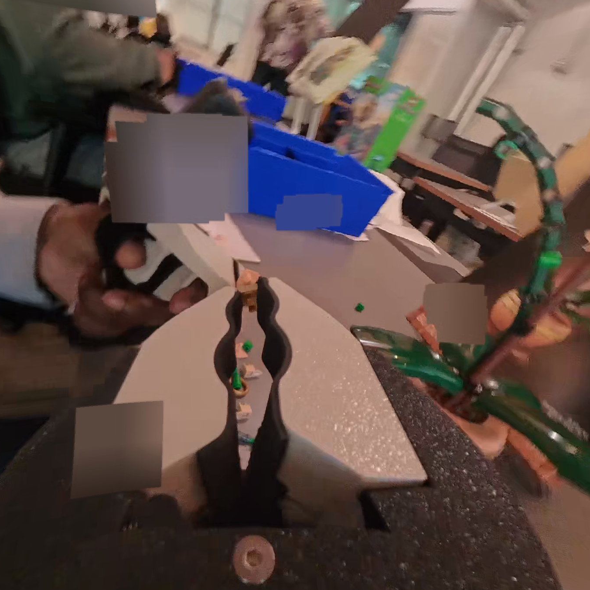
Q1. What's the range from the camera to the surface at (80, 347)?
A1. 9.9 inches

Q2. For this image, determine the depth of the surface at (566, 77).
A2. 187.6 inches

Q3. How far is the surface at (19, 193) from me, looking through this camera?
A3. 34.1 inches

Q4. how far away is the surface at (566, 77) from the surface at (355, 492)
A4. 244.4 inches

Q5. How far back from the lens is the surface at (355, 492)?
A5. 2.4 inches

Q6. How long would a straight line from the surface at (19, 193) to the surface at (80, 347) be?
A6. 34.9 inches

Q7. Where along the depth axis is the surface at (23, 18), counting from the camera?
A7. 25.5 inches

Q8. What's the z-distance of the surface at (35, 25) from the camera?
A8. 26.0 inches

